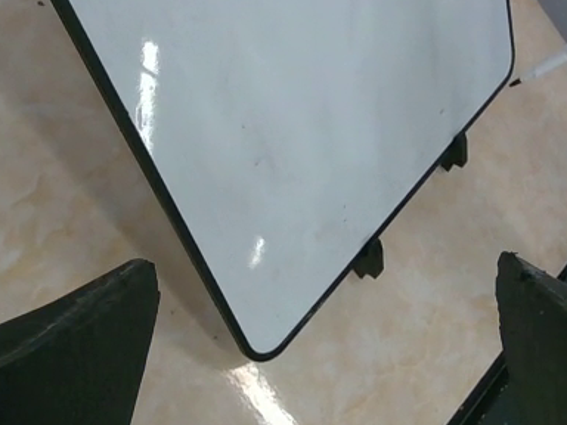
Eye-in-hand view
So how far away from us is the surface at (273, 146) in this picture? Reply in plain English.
The distance from the camera to the surface at (273, 146) is 13.4 in.
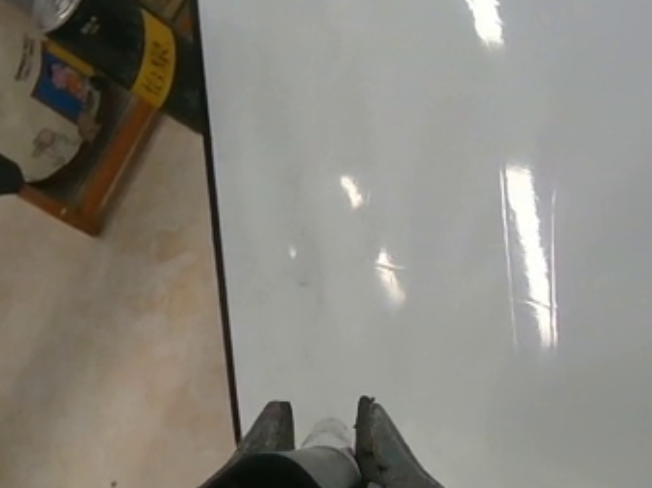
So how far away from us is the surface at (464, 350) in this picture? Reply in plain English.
The distance from the camera to the surface at (464, 350) is 12.0 in.
